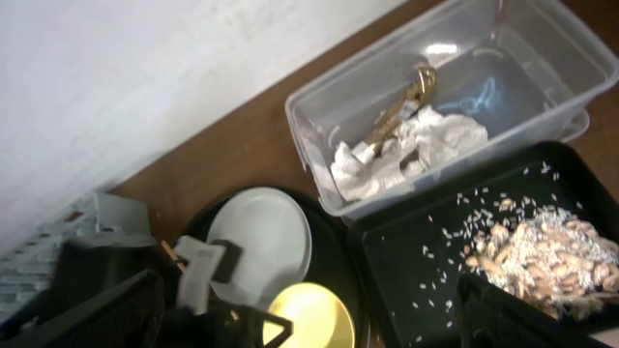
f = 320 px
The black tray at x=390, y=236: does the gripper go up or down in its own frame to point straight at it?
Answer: Down.
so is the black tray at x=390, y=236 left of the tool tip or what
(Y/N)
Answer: N
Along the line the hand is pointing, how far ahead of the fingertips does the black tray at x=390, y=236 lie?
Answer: About 273 mm.
